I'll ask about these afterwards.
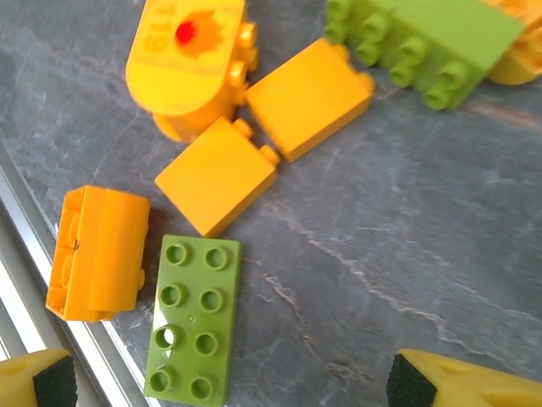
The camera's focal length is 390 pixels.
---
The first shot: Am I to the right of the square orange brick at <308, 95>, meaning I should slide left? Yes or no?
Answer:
no
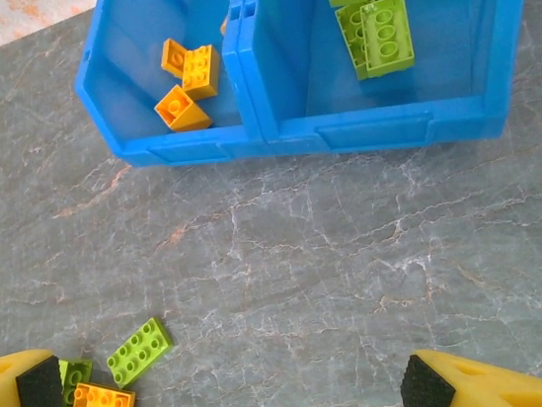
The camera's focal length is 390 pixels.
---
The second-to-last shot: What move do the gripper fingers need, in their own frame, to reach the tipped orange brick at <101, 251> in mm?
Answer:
left by 47 millimeters, up by 2 millimeters, forward by 52 millimeters
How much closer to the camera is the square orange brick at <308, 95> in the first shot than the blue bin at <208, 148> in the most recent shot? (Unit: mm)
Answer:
179 millimeters
